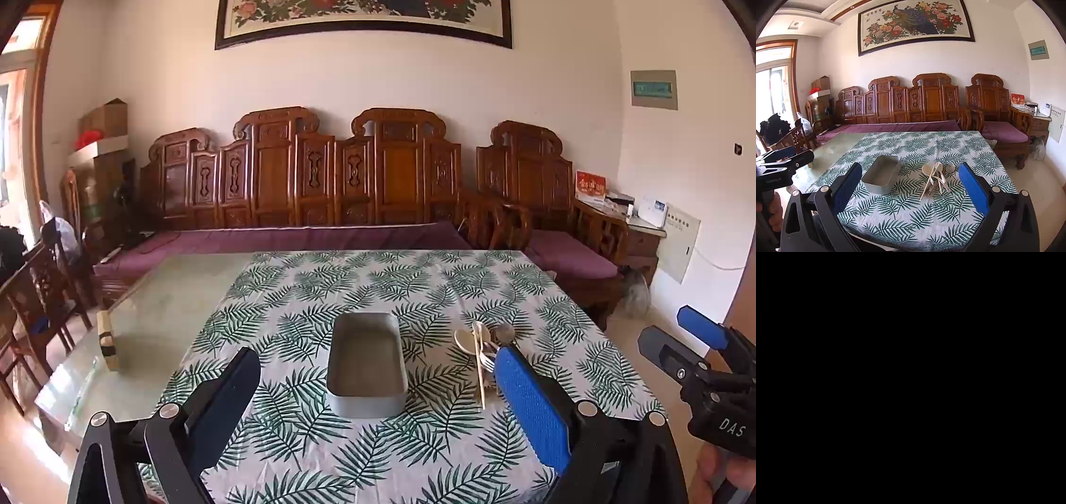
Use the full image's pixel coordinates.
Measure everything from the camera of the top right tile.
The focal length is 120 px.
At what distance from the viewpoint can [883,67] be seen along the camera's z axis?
5.123 ft

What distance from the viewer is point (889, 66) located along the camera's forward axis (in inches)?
60.58

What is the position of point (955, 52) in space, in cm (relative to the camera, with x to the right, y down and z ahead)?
(60.5, -104.9, 127.2)

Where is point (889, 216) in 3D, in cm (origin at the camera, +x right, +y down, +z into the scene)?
(-6.7, 27.9, 31.6)

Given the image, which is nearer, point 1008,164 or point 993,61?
point 1008,164

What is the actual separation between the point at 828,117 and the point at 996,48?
287.6cm

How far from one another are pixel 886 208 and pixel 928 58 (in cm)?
165.7

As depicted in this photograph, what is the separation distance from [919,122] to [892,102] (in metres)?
0.464

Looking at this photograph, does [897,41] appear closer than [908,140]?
No

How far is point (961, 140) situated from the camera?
75.0 centimetres

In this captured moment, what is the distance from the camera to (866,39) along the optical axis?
1406mm

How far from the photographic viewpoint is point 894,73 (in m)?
1.567

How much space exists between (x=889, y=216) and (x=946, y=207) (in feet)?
0.631

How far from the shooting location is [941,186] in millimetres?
422

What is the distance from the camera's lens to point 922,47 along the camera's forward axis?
1347 mm

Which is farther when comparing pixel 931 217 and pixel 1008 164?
pixel 1008 164

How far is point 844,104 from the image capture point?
1.850 metres
